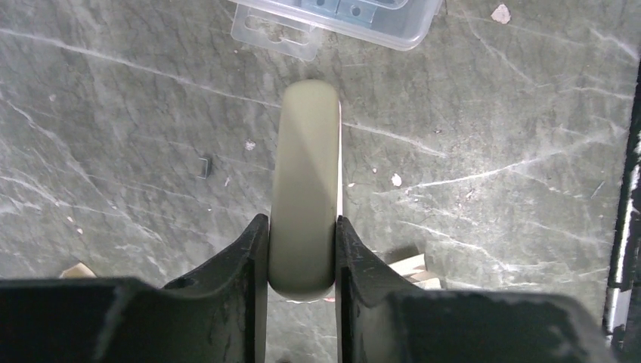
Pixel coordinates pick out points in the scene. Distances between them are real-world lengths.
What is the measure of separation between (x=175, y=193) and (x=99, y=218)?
0.063 m

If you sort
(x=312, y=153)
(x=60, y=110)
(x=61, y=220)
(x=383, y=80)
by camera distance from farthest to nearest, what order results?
1. (x=61, y=220)
2. (x=60, y=110)
3. (x=383, y=80)
4. (x=312, y=153)

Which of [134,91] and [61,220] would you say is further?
[61,220]

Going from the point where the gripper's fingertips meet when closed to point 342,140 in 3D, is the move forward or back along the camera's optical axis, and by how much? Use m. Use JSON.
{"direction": "forward", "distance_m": 0.052}

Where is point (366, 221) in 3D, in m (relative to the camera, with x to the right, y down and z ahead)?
(0.031, 0.025, 0.216)

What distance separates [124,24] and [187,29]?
3.9 cm

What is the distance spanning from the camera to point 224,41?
7.47 inches

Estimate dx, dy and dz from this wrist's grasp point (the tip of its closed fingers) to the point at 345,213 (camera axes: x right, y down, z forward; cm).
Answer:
(2.3, 0.2, 6.6)

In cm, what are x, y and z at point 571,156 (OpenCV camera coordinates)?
(15.1, -1.6, 19.3)

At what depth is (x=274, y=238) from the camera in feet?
0.363

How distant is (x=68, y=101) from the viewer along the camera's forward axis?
208mm

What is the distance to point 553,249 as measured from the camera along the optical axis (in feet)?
0.693

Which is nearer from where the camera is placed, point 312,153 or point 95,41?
point 312,153

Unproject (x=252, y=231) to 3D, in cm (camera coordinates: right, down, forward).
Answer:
(-2.4, 1.7, 11.6)

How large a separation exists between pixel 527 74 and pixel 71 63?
272 millimetres

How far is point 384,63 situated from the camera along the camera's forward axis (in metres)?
0.187

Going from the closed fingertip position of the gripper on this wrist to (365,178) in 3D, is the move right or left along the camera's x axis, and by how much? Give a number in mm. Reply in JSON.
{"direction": "right", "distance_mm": 35}

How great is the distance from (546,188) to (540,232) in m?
0.030

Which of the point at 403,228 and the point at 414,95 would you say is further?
the point at 403,228

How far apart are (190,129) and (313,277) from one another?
0.441 ft

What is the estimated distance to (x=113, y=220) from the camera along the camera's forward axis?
0.756ft

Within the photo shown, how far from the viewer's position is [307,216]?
0.431 feet

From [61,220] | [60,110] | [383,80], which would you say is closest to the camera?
[383,80]

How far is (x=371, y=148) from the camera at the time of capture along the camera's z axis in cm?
20.1

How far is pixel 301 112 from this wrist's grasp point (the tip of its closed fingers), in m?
0.050

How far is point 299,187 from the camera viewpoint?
0.136 meters

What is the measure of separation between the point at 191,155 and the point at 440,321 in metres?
0.206
